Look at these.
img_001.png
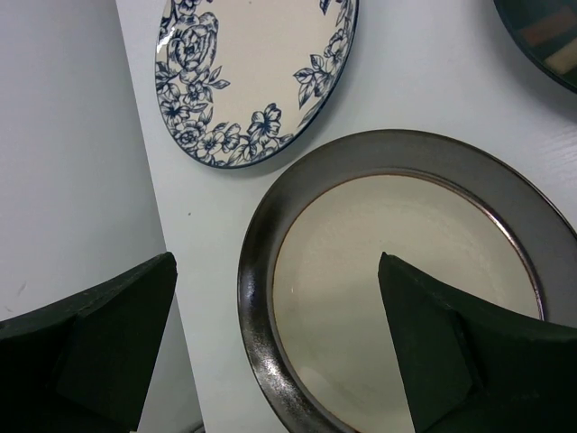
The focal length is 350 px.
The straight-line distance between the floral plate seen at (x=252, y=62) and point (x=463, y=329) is 281 mm.
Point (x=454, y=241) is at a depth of 212 mm.
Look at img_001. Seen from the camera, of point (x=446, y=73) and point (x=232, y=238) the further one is point (x=232, y=238).
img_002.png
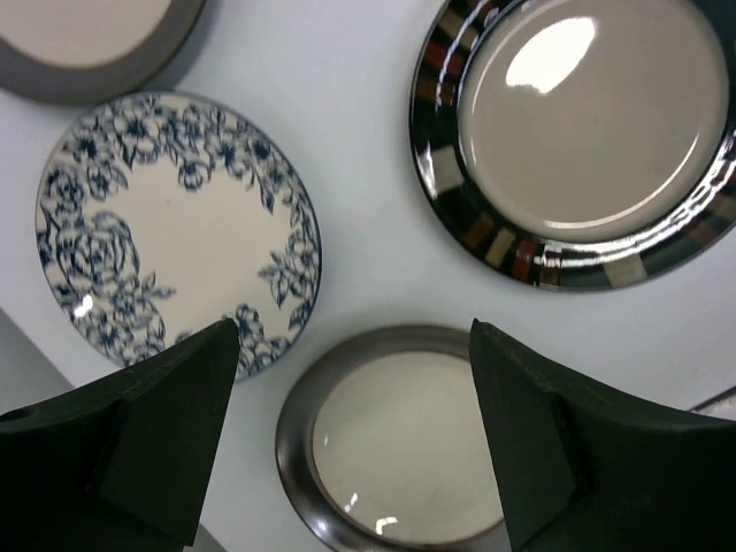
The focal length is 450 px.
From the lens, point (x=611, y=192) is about 294 mm away.
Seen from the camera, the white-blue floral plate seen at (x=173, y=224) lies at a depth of 336 mm.
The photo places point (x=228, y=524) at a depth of 408 mm.
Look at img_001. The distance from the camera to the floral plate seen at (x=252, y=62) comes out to 300 mm.
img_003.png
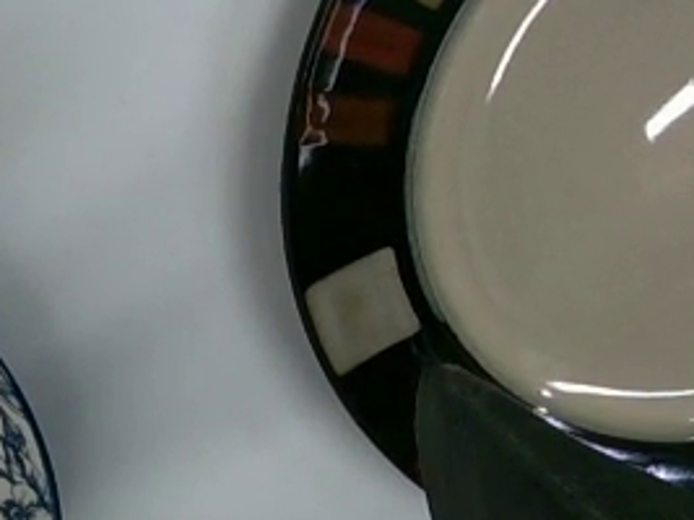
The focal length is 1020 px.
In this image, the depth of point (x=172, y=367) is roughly 278 mm.
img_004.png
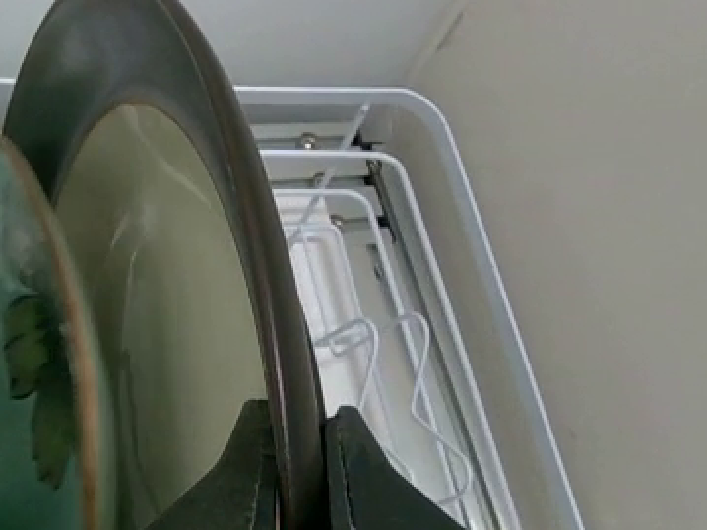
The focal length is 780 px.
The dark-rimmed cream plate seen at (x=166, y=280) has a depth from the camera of 188 mm.
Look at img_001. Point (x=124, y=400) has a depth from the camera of 104 mm.
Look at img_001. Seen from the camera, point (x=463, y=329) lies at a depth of 77 mm.
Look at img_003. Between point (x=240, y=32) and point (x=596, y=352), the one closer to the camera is point (x=240, y=32).
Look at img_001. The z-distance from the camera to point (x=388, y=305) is 137 mm.
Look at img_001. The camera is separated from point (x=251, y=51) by 300 mm.
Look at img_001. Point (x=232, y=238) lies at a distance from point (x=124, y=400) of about 223 mm.
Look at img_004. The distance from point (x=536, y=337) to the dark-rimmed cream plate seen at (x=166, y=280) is 282 mm.
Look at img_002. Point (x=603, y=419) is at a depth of 68 mm.
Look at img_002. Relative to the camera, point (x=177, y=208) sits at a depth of 332 mm.
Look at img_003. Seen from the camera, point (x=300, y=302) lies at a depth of 250 mm.
